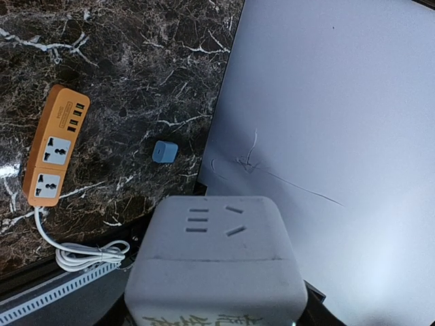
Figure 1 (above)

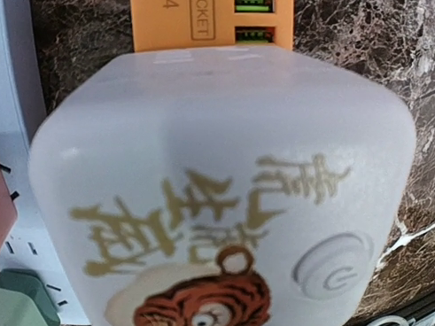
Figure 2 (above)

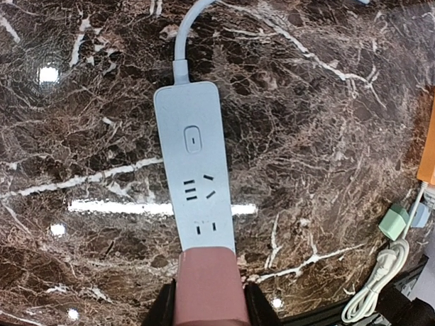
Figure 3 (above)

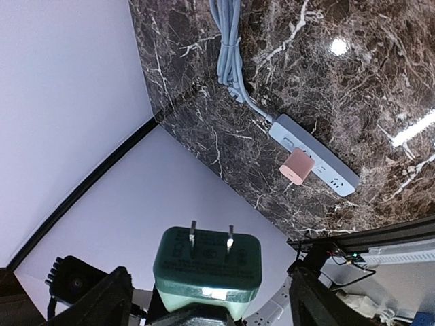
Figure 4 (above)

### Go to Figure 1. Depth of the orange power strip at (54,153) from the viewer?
~0.248 m

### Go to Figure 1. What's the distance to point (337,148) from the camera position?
~0.529 m

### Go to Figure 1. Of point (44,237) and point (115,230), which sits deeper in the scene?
point (115,230)

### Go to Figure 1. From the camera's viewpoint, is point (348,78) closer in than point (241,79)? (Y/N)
Y

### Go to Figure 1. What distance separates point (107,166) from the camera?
~0.372 m

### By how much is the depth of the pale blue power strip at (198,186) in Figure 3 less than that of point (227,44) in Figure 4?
0.115 m

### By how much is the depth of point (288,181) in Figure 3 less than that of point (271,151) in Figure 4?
0.245 m

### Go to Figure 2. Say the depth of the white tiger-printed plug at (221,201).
~0.037 m

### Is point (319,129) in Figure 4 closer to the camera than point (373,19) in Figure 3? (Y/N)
N

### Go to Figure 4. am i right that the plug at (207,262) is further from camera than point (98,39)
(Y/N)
N

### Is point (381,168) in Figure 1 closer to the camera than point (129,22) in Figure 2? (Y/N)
N

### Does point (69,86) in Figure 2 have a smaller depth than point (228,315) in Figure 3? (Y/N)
N

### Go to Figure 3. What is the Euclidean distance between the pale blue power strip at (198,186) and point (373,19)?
~0.268 m

